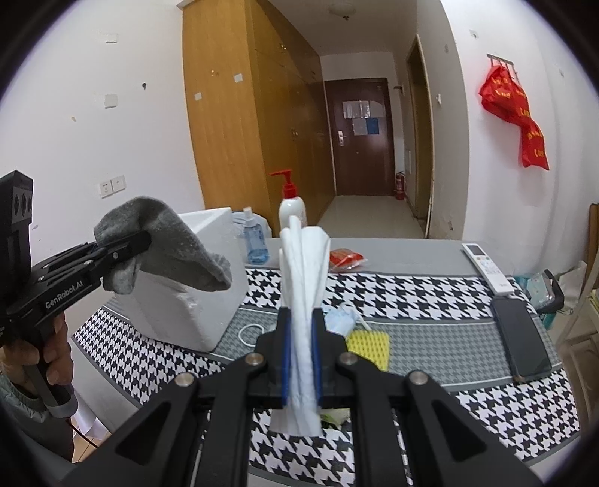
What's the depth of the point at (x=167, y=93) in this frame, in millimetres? 1122 mm
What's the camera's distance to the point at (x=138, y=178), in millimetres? 1086 mm
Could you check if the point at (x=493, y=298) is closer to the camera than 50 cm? Yes
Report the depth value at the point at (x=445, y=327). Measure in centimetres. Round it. 27 cm
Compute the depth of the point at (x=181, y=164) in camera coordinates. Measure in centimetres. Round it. 142 cm
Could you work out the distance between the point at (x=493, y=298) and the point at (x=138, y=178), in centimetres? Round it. 163 cm
